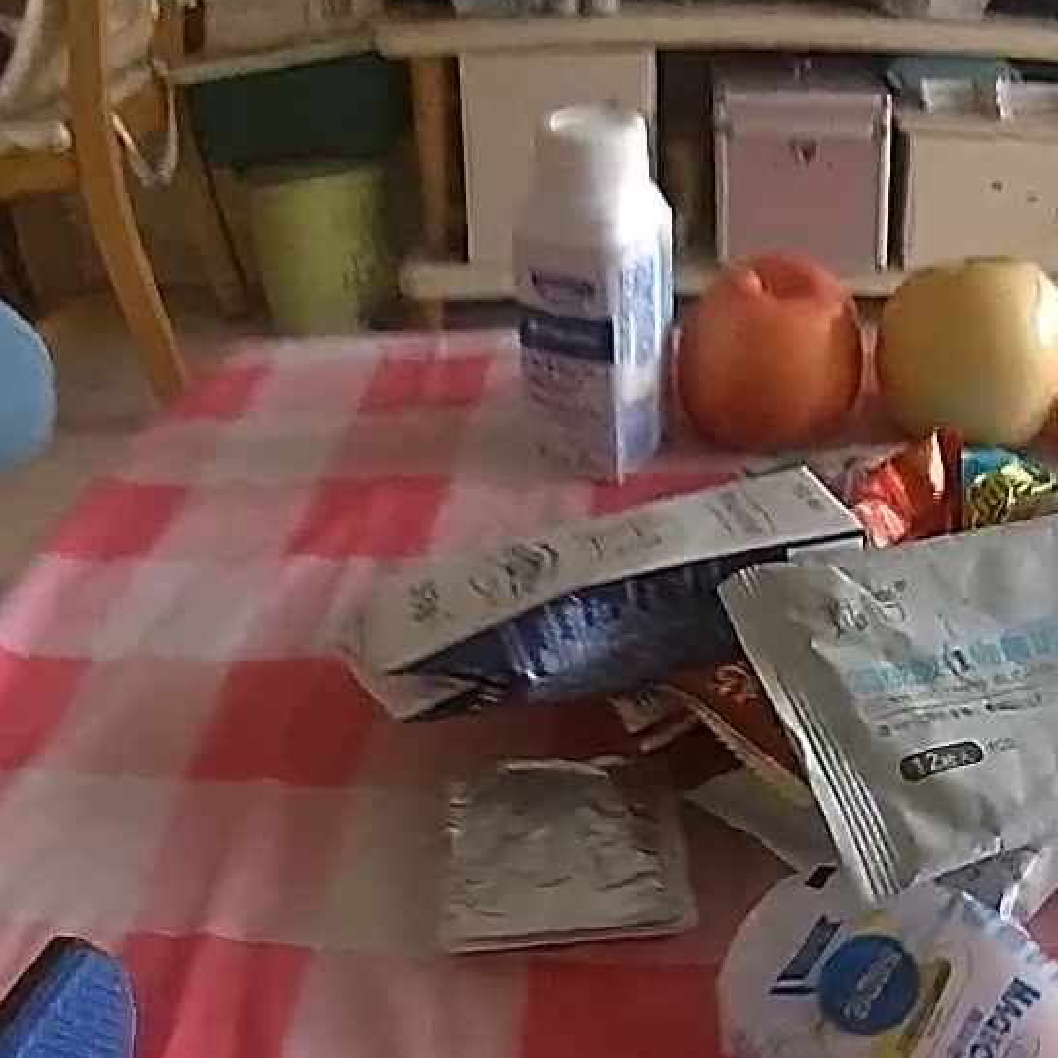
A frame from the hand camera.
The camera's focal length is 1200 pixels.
The true width of the upright white bottle near (601, 316) is 56 mm.
The true width of the foil sachet near (560, 854) is 60 mm.
Of the apple near (766, 349) and the flattened dark blue pack near (583, 597), the lower depth value goes to the flattened dark blue pack.
Between the crushed white bottle near (916, 1037) and the grey wipes packet near (1031, 680), the object deeper in the scene is the grey wipes packet.
Going straight from the grey wipes packet near (1031, 680) to the crushed white bottle near (916, 1037) covers 88 mm.
Out of the foil sachet near (560, 854) and the TV cabinet near (1016, 158), the one further from the camera is the TV cabinet.
From where the picture was taken, the upright white bottle near (601, 316) is about 415 mm away.
